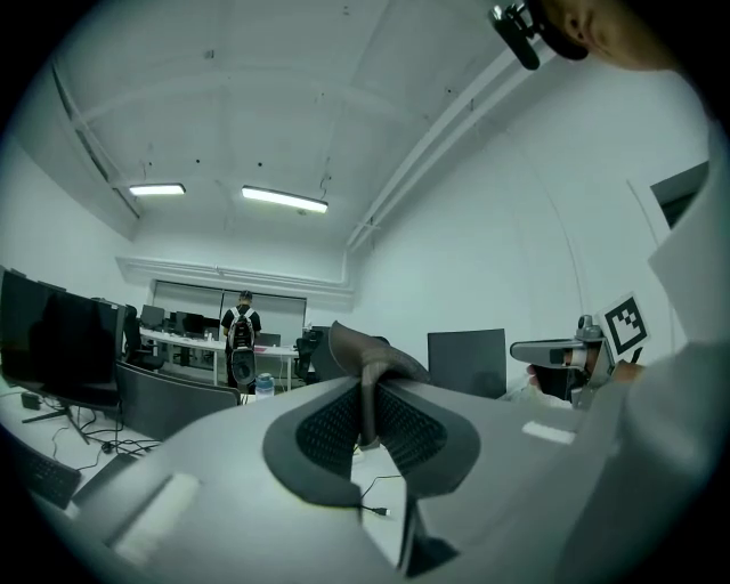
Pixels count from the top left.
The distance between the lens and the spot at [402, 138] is 1.8 meters.
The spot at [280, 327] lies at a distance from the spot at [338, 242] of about 2.3 meters.
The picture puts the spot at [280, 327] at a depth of 3.4 meters.
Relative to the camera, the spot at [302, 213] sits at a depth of 2.5 meters.
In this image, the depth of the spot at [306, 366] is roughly 2.5 meters.
